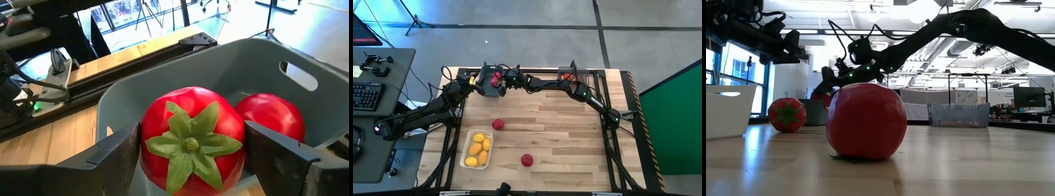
Seen from the wrist camera, the tomato seen at (x=190, y=144) is offset from the fingertips by four millimetres to the left.
